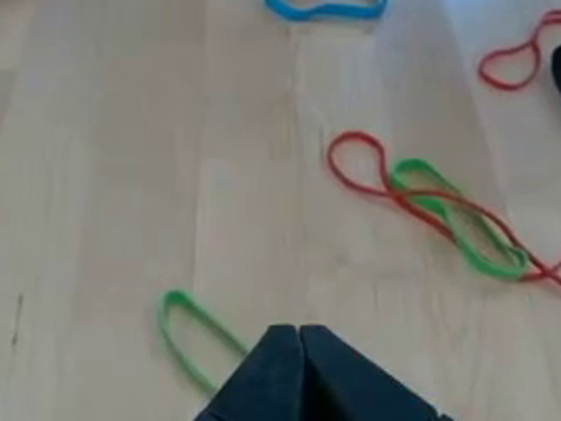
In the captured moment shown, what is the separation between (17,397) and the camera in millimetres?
228

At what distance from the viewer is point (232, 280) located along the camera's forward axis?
0.273 metres

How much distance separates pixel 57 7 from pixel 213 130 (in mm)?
123

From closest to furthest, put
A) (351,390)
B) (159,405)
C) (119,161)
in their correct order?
(351,390) → (159,405) → (119,161)

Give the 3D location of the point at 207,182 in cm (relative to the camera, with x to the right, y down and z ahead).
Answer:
(-3.4, -1.2, 30.4)

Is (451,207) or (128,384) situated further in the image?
(451,207)

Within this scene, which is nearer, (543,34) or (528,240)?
(528,240)

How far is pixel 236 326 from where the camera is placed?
0.853 feet

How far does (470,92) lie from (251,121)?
12.1 centimetres

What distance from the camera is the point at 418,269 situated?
29.2 centimetres

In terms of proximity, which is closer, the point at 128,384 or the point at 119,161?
the point at 128,384

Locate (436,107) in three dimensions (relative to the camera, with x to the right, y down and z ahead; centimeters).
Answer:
(7.9, -5.3, 35.9)

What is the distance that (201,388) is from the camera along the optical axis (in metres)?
0.242

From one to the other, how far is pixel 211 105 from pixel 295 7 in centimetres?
9.8

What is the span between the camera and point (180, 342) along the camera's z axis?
25.2 cm

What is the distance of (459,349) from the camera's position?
27.0 centimetres

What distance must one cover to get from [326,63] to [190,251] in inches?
5.67

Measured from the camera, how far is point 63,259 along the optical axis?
26.6 cm

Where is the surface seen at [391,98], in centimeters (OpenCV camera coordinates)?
(5.6, -5.7, 35.7)

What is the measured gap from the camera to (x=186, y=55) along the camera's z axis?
1.165 ft

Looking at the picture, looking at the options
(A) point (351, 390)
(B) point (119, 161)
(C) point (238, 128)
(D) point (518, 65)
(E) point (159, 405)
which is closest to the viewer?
(A) point (351, 390)

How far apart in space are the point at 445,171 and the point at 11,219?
19.9 centimetres

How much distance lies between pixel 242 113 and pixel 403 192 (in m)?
0.086
